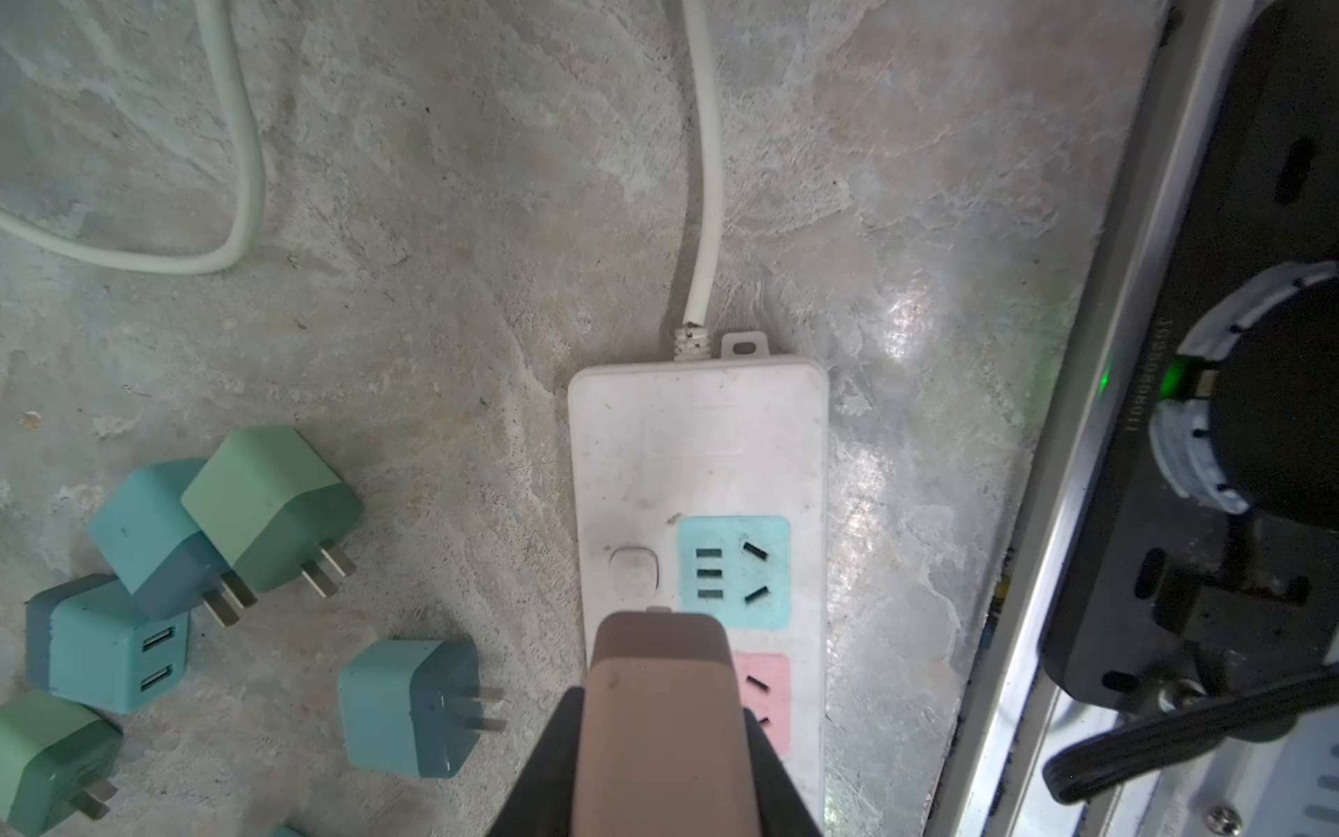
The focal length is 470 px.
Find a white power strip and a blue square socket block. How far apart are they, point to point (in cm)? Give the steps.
White power strip: at (699, 440), depth ≈ 14.2 cm
Blue square socket block: at (732, 550), depth ≈ 14.5 cm
Difference across the image ≈ 3.4 cm
Depth difference = 14.5 - 14.2 = 0.3 cm
Distance = sqrt(difference across the image^2 + depth difference^2) = sqrt(3.4^2 + 0.3^2) = 3.4 cm
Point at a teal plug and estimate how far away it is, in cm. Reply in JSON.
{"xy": [411, 692], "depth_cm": 17.1}
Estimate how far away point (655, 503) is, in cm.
14.6
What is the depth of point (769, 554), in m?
0.144
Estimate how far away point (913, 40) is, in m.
0.145
